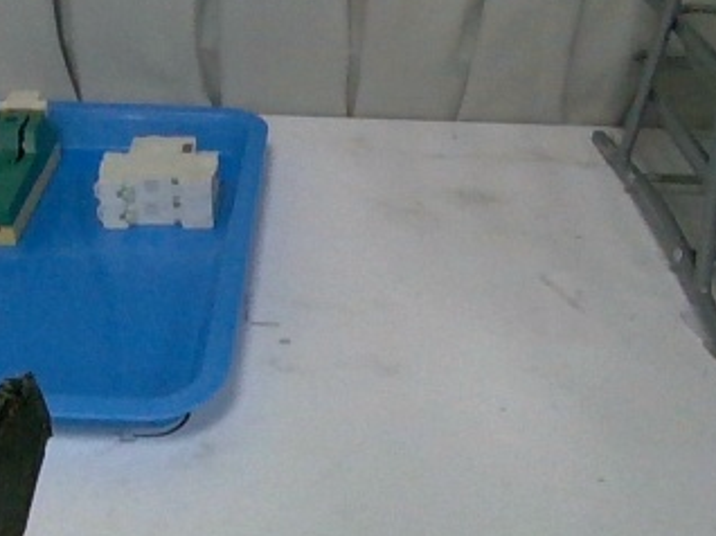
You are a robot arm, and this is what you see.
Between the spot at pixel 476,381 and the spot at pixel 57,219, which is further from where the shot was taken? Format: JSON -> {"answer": "spot at pixel 57,219"}
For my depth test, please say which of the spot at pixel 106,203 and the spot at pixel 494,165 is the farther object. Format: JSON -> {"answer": "spot at pixel 494,165"}
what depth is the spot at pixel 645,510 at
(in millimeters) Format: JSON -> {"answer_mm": 427}
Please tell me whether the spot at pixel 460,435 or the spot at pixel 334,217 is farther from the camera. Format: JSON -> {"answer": "spot at pixel 334,217"}
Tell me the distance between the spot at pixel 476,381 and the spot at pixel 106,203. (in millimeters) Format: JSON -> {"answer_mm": 258}
